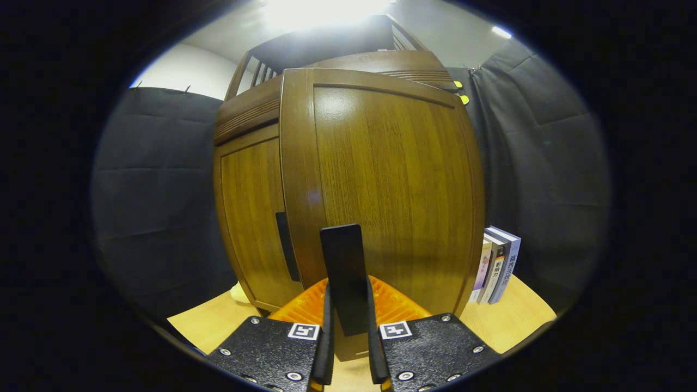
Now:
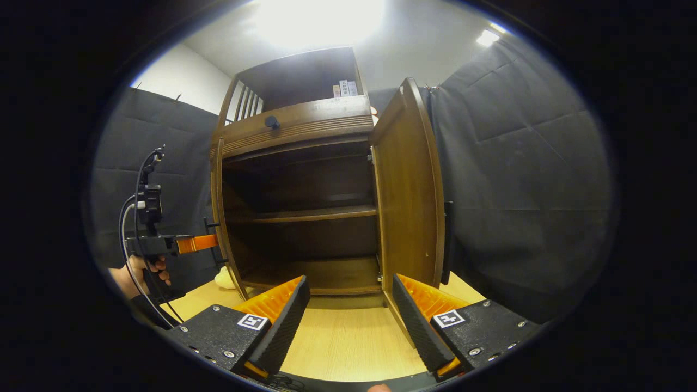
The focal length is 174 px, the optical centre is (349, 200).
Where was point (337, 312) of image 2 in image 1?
hidden
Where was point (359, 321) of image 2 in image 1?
hidden
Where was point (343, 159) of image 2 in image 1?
hidden
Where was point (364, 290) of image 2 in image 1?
hidden
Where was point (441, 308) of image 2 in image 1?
on the gripper
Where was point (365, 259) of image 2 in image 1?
hidden
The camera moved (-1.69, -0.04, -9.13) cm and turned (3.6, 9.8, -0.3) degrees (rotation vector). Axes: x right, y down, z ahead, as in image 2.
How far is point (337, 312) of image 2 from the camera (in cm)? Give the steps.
In image 1: hidden, so can't triangulate
Depth by eye ≈ 45.2 cm
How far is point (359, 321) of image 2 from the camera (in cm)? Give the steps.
In image 1: hidden, so can't triangulate
Depth by eye ≈ 39.9 cm
